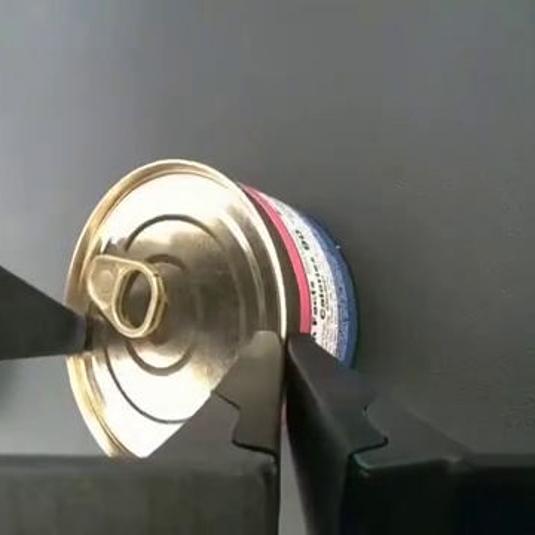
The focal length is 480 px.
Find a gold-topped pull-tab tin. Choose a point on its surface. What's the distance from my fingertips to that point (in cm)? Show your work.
Where the fingertips would meet: at (287, 356), depth: about 11.0 cm
Gold-topped pull-tab tin: at (115, 269), depth: about 13.5 cm
Ahead = object depth - fingertip depth = 13.5 - 11.0 = 2.5 cm
Right of the fingertips: about -4.6 cm
Down from the fingertips: about -2.0 cm
Straight-line distance = sqrt(ahead^2 + right^2 + down^2) = sqrt(2.5^2 + (-4.6)^2 + (-2.0)^2) = 5.6 cm
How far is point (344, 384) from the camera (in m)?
0.08
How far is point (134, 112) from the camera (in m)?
0.20
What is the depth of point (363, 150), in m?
0.14
